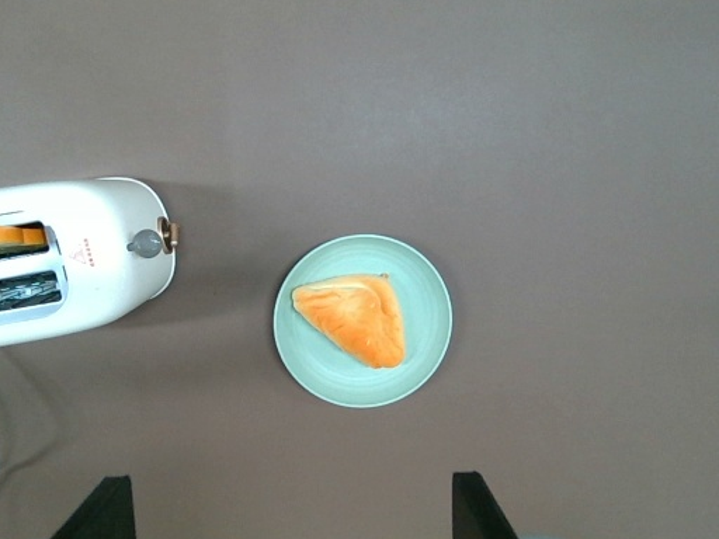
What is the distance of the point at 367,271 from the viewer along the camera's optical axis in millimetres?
613

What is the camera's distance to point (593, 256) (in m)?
0.642

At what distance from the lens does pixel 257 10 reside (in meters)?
0.569

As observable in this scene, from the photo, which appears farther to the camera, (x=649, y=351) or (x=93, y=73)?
(x=649, y=351)

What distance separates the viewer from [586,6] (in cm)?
60.0

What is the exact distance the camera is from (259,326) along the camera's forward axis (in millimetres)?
618

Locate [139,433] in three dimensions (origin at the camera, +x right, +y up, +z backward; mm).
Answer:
(-261, -194, -623)

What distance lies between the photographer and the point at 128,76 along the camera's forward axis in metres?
0.565

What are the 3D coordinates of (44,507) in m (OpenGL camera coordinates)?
(-0.383, -0.289, -0.625)

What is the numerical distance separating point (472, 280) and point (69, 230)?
16.59 inches

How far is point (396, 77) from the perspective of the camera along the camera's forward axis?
592mm

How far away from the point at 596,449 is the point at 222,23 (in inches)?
26.11

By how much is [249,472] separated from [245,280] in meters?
0.236

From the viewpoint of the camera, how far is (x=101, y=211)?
438mm

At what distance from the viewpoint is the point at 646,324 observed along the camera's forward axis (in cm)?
66.1

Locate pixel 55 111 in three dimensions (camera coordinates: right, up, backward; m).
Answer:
(-0.325, 0.169, -0.563)

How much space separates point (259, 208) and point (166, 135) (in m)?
0.126

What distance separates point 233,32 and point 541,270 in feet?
1.414

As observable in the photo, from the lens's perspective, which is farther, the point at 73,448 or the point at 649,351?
the point at 649,351

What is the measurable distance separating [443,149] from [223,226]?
25.8 cm
